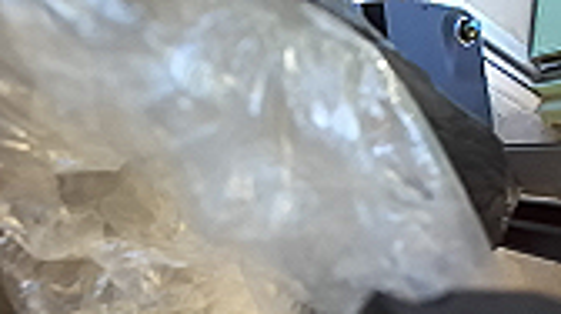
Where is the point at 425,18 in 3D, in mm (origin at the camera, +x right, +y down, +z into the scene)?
(270, -259, 563)

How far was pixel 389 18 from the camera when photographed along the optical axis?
1.780 ft

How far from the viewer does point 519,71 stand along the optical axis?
105.5 centimetres

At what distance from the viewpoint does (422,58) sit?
22.38 inches

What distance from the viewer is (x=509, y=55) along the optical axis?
103.0 cm

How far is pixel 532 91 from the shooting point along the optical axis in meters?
1.088

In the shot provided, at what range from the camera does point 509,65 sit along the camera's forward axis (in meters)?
1.038

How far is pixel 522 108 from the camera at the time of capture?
1074 millimetres

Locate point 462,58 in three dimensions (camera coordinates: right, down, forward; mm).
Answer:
(356, -193, 592)

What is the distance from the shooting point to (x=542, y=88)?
1.098m

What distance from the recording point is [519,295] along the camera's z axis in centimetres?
10.4

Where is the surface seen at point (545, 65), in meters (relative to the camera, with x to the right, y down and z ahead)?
(0.966, -0.335, 1.100)
